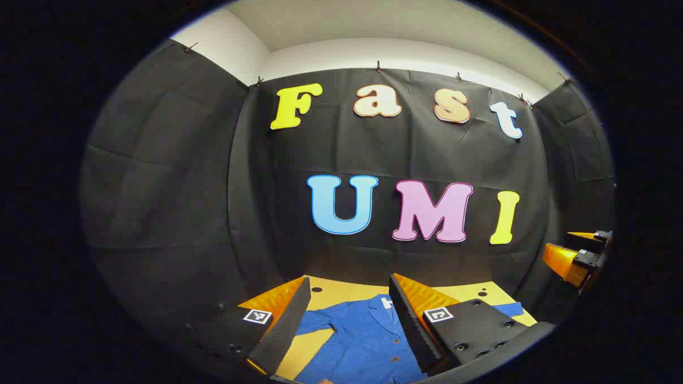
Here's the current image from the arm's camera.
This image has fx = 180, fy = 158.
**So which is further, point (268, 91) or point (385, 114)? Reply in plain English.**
Ranking point (268, 91) and point (385, 114) by depth, the farther comes out as point (268, 91).

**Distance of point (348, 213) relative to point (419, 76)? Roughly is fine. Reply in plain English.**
From point (419, 76) to point (348, 213) it is 36 inches.

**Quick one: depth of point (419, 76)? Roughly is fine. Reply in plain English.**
In camera coordinates, point (419, 76) has a depth of 28 inches.

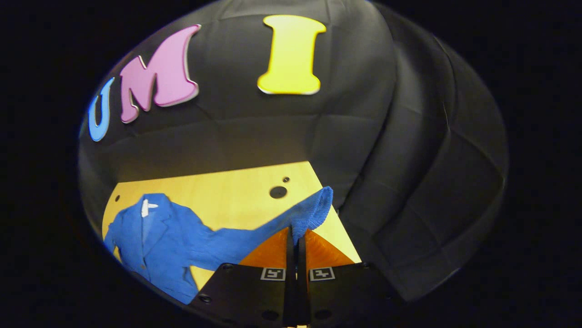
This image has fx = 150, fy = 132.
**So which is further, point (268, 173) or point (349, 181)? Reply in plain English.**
Ranking point (268, 173) and point (349, 181) by depth, the farther comes out as point (349, 181).

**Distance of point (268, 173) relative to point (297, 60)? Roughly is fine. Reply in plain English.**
From point (297, 60) to point (268, 173) it is 16 inches.

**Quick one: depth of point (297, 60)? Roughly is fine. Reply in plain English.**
In camera coordinates, point (297, 60) has a depth of 11 inches.

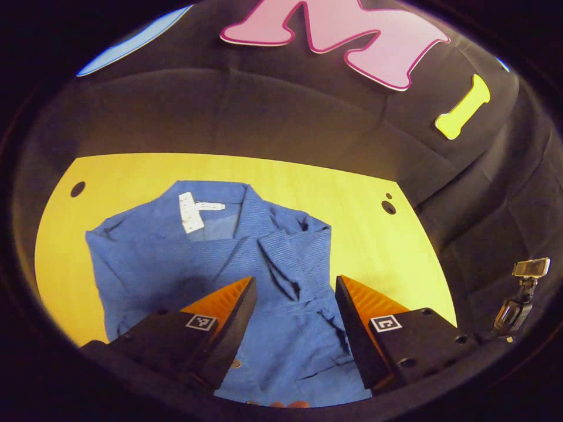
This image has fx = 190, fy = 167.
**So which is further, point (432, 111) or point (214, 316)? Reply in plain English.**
Ranking point (432, 111) and point (214, 316) by depth, the farther comes out as point (432, 111).

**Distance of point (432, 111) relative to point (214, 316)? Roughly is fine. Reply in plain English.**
From point (214, 316) to point (432, 111) it is 20 inches.

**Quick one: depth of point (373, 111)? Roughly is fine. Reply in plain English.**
In camera coordinates, point (373, 111) has a depth of 12 inches.

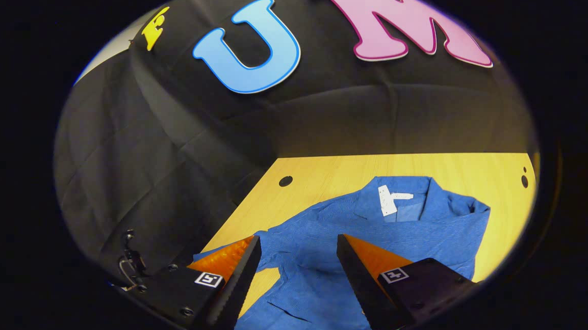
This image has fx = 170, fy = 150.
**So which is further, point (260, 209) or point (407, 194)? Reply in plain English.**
Ranking point (260, 209) and point (407, 194) by depth, the farther comes out as point (260, 209).

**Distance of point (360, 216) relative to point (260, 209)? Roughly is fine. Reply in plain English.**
From point (260, 209) to point (360, 216) it is 13 inches.

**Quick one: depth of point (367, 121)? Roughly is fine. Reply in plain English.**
In camera coordinates, point (367, 121) has a depth of 15 inches.

